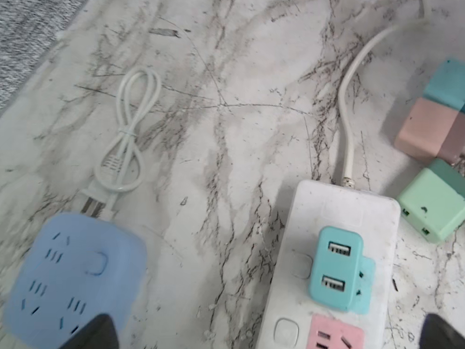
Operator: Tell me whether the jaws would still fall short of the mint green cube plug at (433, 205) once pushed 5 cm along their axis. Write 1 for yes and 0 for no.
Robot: 1
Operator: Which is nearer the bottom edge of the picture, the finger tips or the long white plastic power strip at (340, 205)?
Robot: the finger tips
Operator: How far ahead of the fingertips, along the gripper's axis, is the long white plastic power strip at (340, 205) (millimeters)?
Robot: approximately 122 mm
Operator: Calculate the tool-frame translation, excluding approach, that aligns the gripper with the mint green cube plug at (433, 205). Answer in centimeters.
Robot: right 12.0 cm; down 4.2 cm
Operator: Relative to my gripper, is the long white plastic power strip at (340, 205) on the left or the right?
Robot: right
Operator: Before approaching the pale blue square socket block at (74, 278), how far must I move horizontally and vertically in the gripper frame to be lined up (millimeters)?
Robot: left 143 mm; down 102 mm
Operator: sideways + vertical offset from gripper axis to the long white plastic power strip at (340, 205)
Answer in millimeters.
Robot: right 58 mm; down 46 mm
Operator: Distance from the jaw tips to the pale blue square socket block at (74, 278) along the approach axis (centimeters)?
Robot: approximately 11.2 cm
